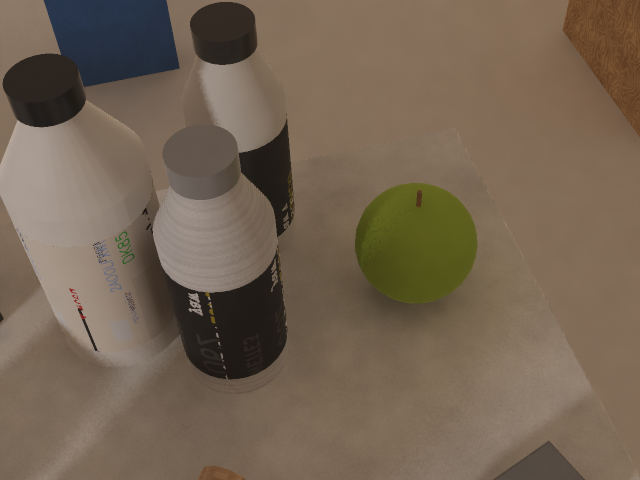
- Need to know if the surface at 310,250 is further from the camera than the bottle at 221,263.
- yes
- Which of the surface at 114,74 and the surface at 196,203 is the camera farther from?
- The surface at 114,74 sits farther back.
- Along the viewing direction, how far away is the surface at 388,201?
- Estimated at 45.4cm.
- 20cm: is the surface at 529,343 farther than that from the camera?
- yes
- Distance from camera to the surface at 610,285: does it exceed 300cm?
- no
- The surface at 556,266 closer than 100cm to the lens?
- no
